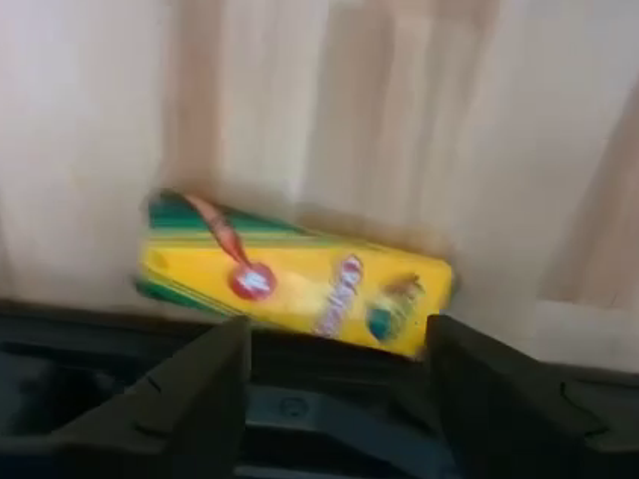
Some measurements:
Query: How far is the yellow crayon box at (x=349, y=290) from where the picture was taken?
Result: About 16.0 centimetres from the camera.
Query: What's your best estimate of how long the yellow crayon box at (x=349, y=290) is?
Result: It comes to about 9.6 centimetres.
